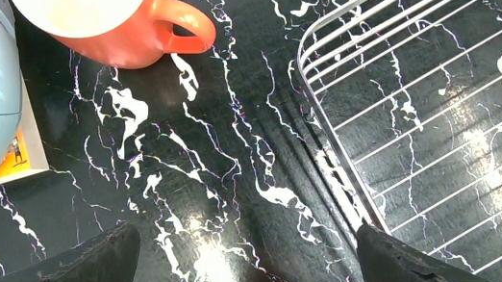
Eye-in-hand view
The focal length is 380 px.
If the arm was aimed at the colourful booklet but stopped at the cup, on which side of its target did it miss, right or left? Right
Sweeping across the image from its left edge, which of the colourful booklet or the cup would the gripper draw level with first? The colourful booklet
